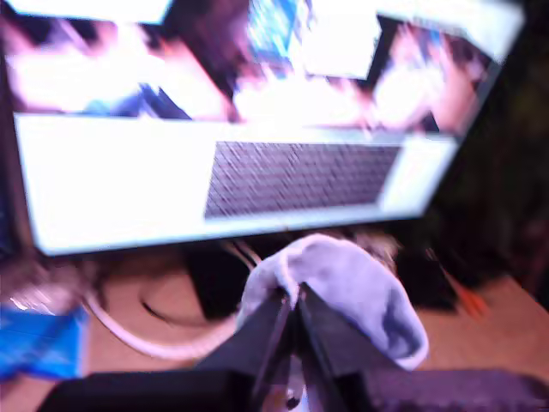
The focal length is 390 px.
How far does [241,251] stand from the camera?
1.926ft

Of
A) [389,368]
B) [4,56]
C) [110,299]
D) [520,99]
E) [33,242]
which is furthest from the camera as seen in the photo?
[520,99]

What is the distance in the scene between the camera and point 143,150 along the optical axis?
0.356m

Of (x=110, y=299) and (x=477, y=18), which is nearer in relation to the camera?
(x=477, y=18)

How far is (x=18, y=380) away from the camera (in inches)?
15.37

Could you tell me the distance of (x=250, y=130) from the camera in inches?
15.37

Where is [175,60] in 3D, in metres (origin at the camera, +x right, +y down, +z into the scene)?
(-0.086, -0.123, 0.319)

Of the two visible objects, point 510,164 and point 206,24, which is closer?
point 206,24

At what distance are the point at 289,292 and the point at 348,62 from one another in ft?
1.075

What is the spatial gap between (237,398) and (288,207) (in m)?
0.425

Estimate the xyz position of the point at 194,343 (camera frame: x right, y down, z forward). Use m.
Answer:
(-0.104, 0.160, 0.468)

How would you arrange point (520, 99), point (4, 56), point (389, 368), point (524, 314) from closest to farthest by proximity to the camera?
1. point (389, 368)
2. point (4, 56)
3. point (520, 99)
4. point (524, 314)

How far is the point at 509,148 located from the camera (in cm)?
58.5

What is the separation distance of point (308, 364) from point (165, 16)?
0.283m

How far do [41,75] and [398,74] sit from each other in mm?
339

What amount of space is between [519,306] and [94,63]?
76.7 centimetres

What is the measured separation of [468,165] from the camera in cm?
62.2

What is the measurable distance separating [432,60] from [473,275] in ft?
1.373

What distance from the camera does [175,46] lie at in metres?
0.312

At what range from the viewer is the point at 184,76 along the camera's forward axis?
1.082 feet

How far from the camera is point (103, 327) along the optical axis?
1.505 ft

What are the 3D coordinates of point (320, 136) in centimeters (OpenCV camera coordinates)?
(4.5, -8.4, 43.5)
